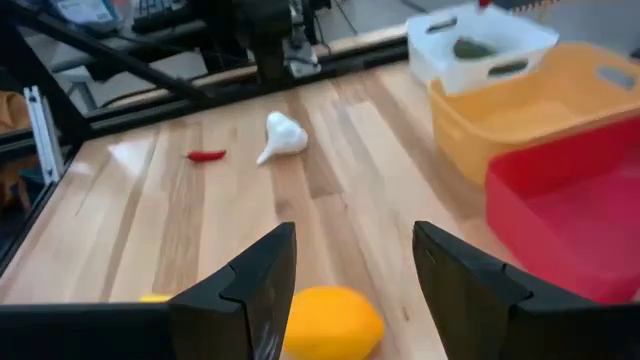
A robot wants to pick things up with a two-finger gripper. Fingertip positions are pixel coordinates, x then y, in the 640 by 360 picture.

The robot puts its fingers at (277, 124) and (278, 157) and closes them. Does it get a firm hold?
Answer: Yes

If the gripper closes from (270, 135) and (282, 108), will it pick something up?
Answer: No

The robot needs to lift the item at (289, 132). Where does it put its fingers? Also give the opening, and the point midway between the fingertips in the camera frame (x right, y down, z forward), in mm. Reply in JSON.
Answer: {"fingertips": [[261, 140], [314, 134]], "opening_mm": 73, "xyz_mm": [-49, -60, 440]}

